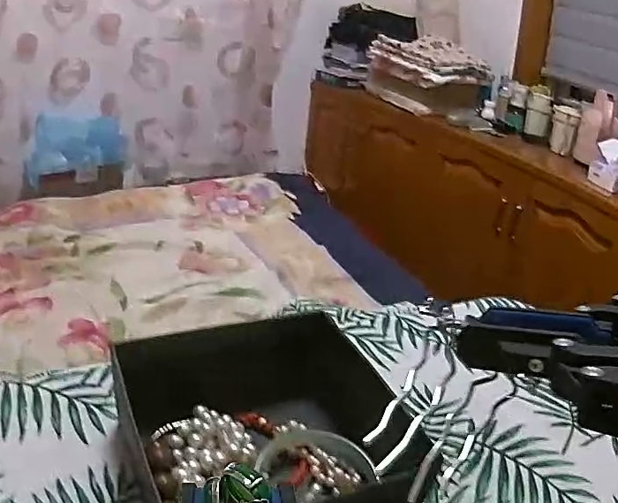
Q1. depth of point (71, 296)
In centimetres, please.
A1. roughly 94.1 centimeters

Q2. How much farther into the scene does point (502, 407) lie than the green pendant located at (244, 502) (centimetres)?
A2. roughly 23.5 centimeters

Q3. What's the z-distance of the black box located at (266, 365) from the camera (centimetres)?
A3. roughly 31.4 centimeters

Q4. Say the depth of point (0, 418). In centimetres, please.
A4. roughly 27.7 centimeters

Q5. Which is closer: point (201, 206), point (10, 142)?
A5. point (201, 206)

